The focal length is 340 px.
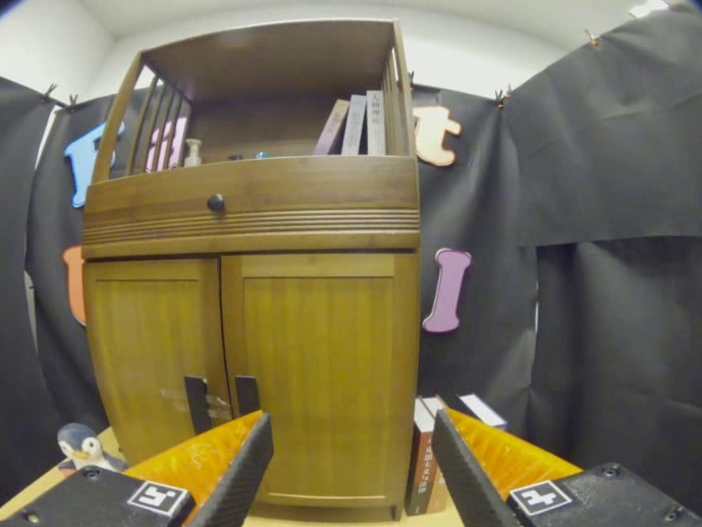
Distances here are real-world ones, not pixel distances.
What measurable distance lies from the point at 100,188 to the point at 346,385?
547 millimetres

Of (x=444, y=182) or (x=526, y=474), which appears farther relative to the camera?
(x=444, y=182)

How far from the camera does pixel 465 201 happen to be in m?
1.04

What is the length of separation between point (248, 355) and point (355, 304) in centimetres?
17.7

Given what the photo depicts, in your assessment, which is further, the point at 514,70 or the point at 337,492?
the point at 514,70

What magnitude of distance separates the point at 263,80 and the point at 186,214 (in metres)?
0.55

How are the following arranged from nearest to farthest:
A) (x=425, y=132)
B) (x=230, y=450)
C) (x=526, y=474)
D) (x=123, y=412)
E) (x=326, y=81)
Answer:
(x=526, y=474), (x=230, y=450), (x=123, y=412), (x=326, y=81), (x=425, y=132)

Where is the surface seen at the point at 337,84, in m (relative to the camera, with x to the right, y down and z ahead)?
(-0.035, -0.549, 0.749)

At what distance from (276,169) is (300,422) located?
425 millimetres

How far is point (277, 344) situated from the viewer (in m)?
0.43

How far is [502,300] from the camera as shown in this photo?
3.435 feet

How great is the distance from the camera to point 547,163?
2.891 feet

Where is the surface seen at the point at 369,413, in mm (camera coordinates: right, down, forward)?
(28, 252, 436)

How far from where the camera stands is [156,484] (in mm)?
62

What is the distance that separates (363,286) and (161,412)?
0.42m

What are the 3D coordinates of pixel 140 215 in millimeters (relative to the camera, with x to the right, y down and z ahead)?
(-327, -92, 424)

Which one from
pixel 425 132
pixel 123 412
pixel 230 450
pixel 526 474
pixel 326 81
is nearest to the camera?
pixel 526 474

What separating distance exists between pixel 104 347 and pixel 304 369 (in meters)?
0.36

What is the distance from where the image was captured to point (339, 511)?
19.27 inches

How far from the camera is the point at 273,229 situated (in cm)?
43.0

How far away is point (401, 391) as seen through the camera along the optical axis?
436mm

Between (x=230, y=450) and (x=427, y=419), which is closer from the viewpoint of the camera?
(x=230, y=450)

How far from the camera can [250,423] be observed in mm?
129
